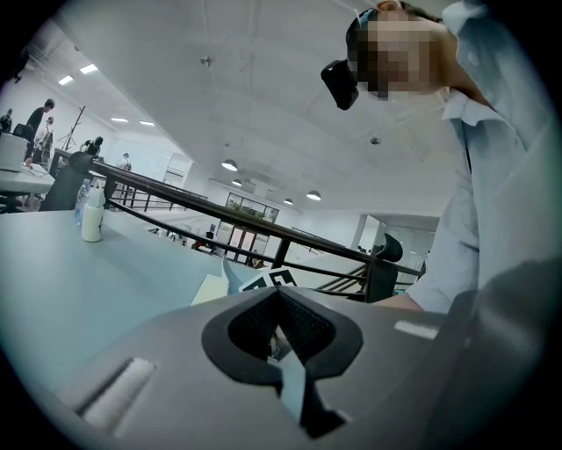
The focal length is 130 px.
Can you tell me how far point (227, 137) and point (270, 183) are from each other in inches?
104.04

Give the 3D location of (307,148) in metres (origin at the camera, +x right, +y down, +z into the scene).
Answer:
(0.912, -2.315, 3.806)

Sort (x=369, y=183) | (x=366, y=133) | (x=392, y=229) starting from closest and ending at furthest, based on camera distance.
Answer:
(x=366, y=133) → (x=369, y=183) → (x=392, y=229)

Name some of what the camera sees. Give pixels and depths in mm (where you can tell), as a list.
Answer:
- page (207, 289): 378 mm
- bottle (92, 220)

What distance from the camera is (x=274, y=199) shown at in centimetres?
612.3

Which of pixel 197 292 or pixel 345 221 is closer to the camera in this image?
pixel 197 292

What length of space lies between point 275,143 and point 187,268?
4457 mm

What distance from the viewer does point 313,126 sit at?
111.81 inches

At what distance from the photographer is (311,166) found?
4.594 metres

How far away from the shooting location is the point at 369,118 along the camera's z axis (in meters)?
1.967

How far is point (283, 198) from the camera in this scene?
615.4cm

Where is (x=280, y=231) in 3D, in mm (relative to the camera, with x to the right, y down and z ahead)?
(11, 57, 834)

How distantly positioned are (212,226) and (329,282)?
249.11 inches

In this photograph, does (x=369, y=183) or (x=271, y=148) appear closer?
(x=369, y=183)

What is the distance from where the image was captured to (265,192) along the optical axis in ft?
19.573

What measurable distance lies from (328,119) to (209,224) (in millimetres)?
6820

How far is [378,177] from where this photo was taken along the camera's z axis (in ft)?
10.614

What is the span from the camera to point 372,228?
4.205 m
